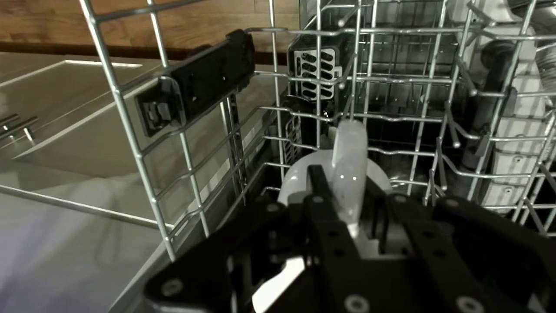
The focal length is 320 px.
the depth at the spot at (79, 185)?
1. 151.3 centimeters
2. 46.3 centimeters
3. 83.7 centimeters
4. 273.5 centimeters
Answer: 2
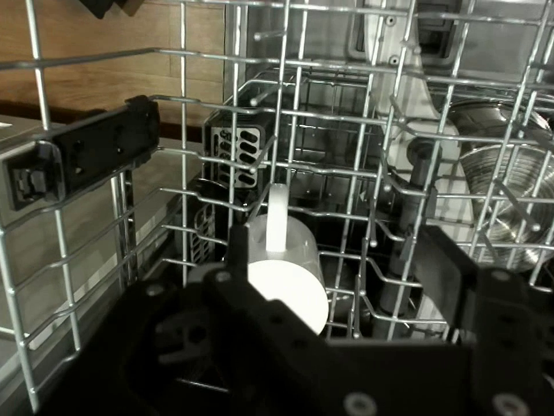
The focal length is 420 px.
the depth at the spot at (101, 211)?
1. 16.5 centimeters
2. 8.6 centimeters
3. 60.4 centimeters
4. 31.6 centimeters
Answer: 3
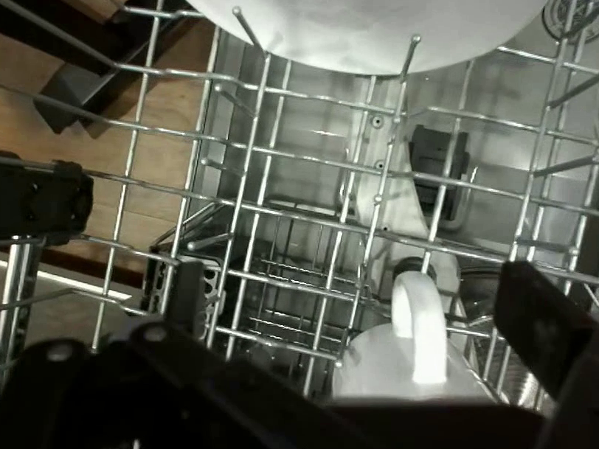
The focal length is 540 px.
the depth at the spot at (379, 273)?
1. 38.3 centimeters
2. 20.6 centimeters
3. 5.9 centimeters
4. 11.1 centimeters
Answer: 1
